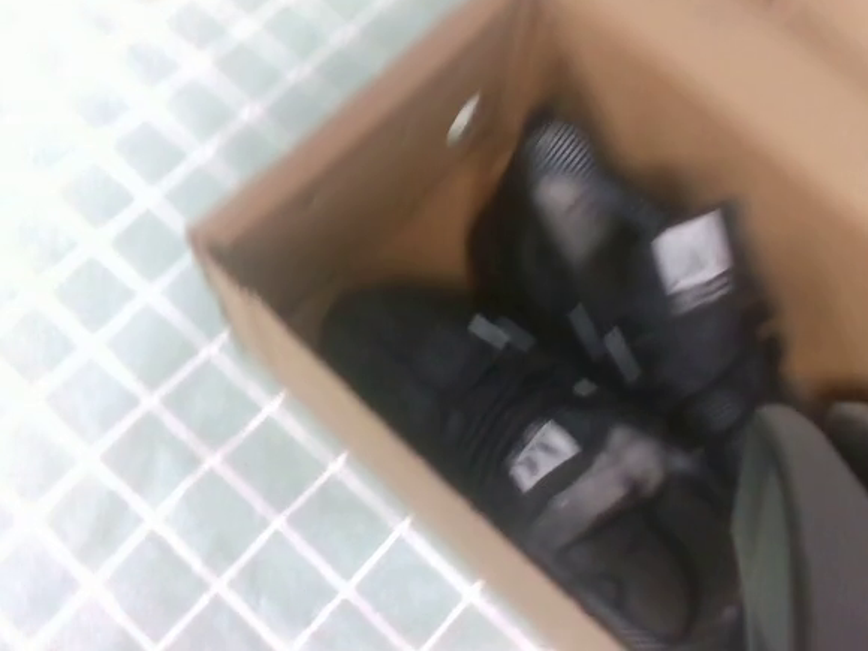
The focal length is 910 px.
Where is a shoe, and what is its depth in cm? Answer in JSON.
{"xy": [543, 449], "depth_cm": 38.9}
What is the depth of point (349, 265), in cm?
51.9
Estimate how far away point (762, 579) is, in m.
0.108
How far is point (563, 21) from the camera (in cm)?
46.4
